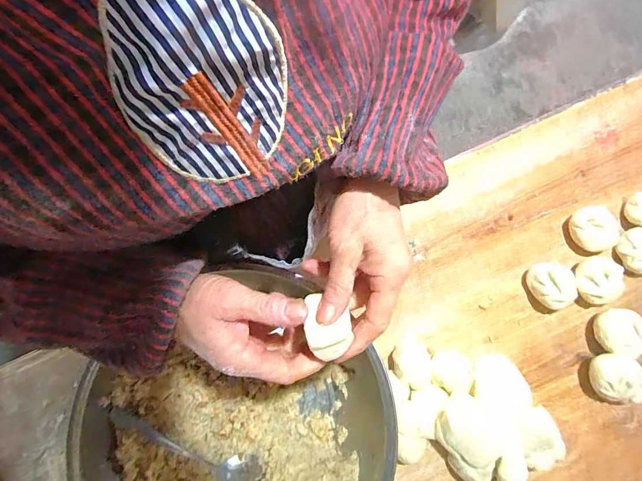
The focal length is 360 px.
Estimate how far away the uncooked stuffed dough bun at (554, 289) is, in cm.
41.4
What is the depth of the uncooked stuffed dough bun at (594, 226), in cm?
42.8
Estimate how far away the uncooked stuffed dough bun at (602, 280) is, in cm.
41.3
